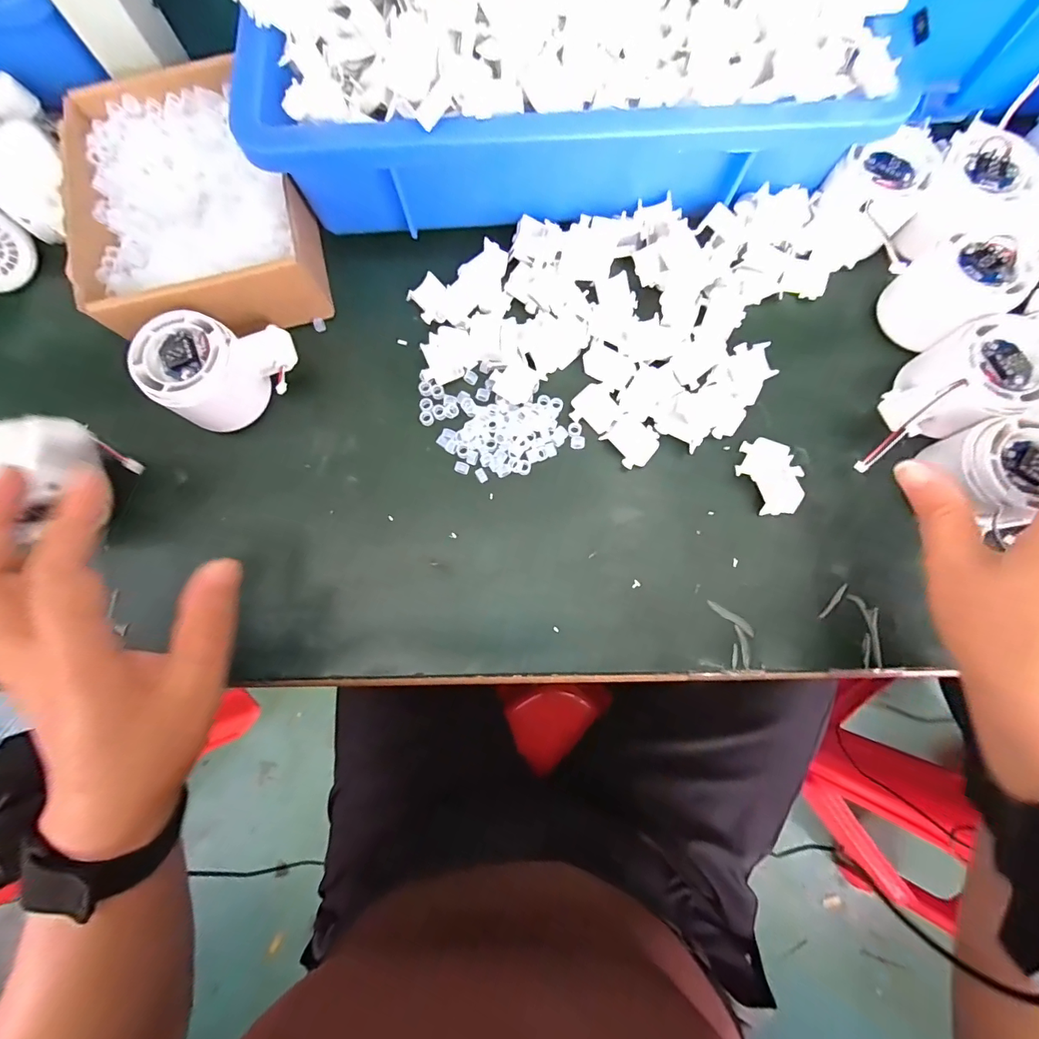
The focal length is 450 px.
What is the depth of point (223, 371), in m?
0.258
